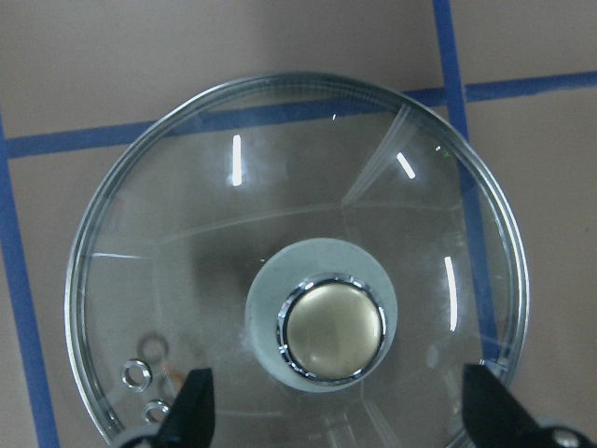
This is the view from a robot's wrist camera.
What depth would a depth sensor at the camera report for the point at (140, 413) in mm? Roughly is fine. Leave out the unit.
220
What depth would a depth sensor at the camera report for the point at (513, 162) in mm? Roughly is fine. Leave out the unit.
243
What depth would a depth sensor at the camera report for the point at (210, 353) in mm? Roughly is fine. Leave out the unit.
224
What depth would a depth sensor at the camera report for the point at (96, 201) in mm? Roughly is fine. Leave out the unit.
214
What depth would a depth sensor at the camera report for the point at (519, 244) in mm? Roughly is fine. Leave out the unit.
243
What depth would a depth sensor at the camera report for the point at (36, 257) in mm? Roughly is fine. Leave out the unit.
213
